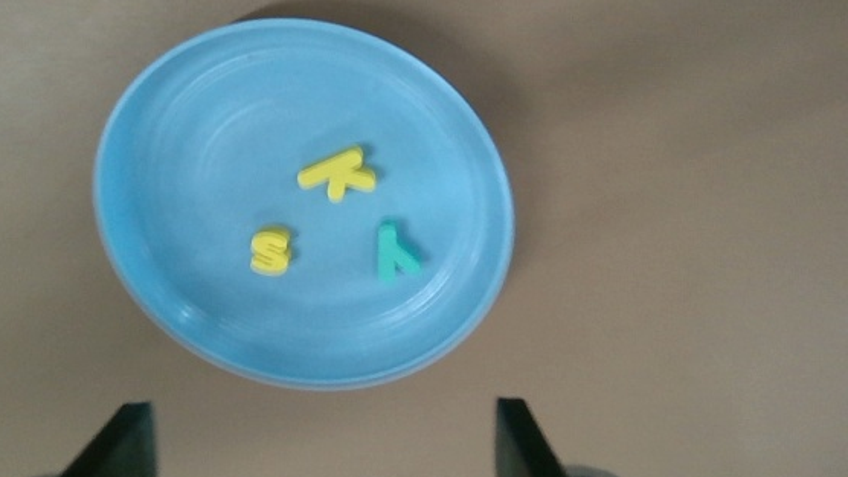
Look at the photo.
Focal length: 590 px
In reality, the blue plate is 8 in wide.
